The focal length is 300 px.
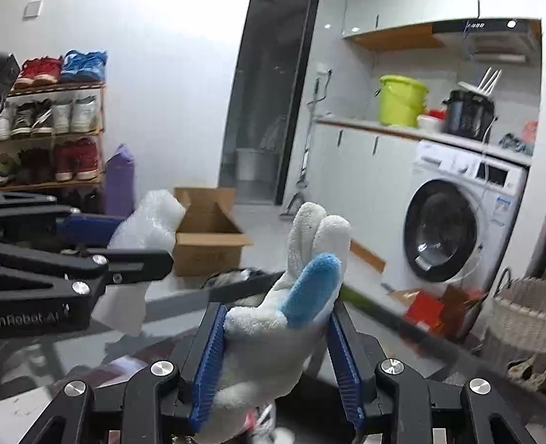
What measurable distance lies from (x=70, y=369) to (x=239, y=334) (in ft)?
1.14

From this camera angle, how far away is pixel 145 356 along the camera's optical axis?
0.33 m

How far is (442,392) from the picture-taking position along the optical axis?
0.06m

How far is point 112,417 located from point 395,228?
175.2 cm

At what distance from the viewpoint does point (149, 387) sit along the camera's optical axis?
2.61 inches

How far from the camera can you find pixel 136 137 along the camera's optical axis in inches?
53.40

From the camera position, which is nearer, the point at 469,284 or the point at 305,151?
the point at 469,284

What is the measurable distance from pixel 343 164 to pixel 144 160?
4.385 ft

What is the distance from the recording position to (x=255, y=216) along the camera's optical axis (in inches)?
93.30

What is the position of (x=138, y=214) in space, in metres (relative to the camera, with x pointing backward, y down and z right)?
(-0.175, -0.005, -0.083)

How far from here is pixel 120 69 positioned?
120.3cm

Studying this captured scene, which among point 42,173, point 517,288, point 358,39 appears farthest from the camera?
point 358,39

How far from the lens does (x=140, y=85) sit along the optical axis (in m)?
1.28

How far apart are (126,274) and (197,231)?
1446mm

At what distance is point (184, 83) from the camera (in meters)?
1.36

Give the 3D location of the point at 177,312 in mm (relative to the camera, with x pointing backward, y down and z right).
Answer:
(-468, 149, -160)

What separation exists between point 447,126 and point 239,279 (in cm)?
127.4

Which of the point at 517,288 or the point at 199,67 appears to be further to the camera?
the point at 199,67

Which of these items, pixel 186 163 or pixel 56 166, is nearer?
pixel 56 166

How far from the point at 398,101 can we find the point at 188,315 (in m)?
1.68

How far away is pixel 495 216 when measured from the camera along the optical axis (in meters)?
1.00

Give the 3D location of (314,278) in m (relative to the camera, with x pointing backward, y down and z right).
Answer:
(-0.092, 0.017, 0.013)

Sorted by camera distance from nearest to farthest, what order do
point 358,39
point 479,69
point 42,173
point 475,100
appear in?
point 42,173
point 475,100
point 479,69
point 358,39
